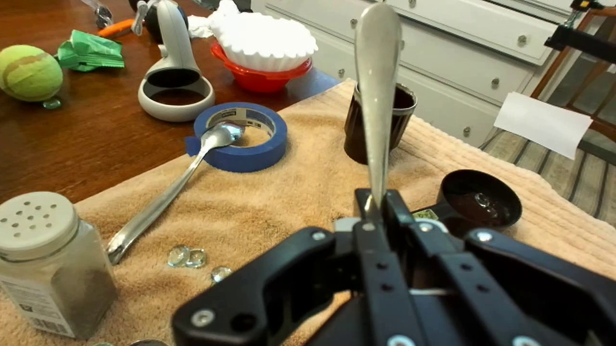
The metal spoon at column 379, row 52 or the jar at column 71, row 288: which one is farther away from the camera?
Answer:
jar
Depth ordering question: the spot at column 190, row 257 in front of the spot at column 453, row 87 relative to the camera?
Answer:
yes
Between the jar at column 71, row 288 and the metal spoon at column 379, row 52, what's the distance? Give it in centimetres. Digits only.
Answer:
22.3
Roughly how much farther back than the spot at column 574, row 160 is the spot at column 467, row 54? Give it in centimetres. Digits only.
Answer:
27.1
Does the camera see the spot at column 226, row 265 at a greater distance than the spot at column 603, row 48?
Answer:
no
distance from camera to the spot at column 249, row 313? Give it in centimetres. Digits only.
Answer:
8.7
